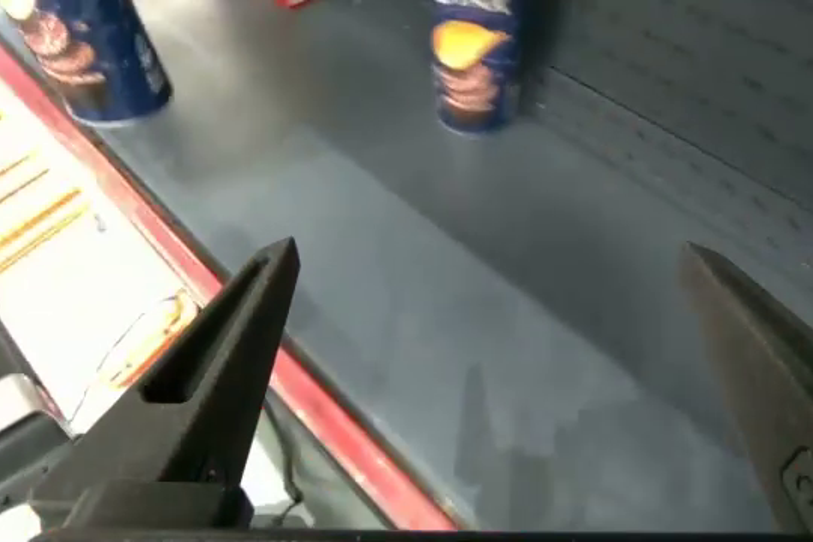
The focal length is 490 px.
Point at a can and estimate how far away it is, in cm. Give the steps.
Pixel: (476, 47)
Edges: (434, 66), (517, 66)
Apparent size = 517 - 434 = 83 px
True size ≈ 6.6 cm
Distance = focal length * true size / apparent size = 490 * 6.6 / 83 = 39.0 cm
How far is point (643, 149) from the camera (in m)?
0.403
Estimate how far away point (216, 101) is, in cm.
45.6
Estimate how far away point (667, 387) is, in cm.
33.4
